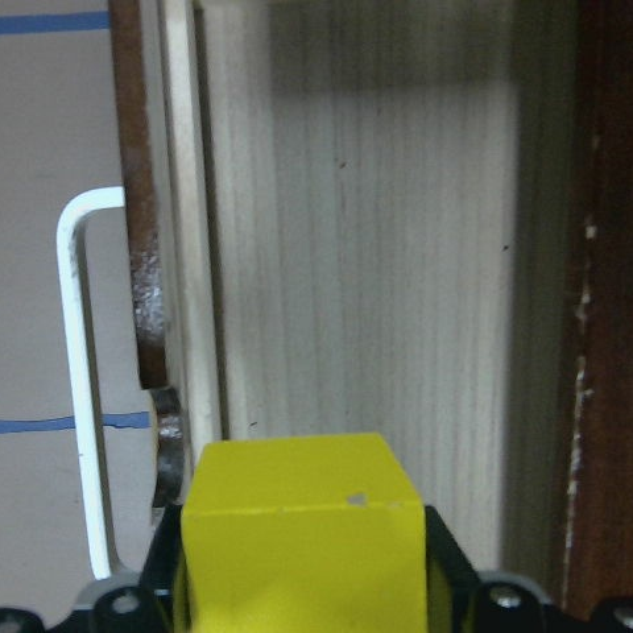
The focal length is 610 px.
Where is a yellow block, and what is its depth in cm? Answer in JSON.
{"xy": [303, 528], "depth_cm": 12.8}
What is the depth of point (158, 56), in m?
0.187
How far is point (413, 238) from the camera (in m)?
0.253
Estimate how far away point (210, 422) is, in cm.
22.9
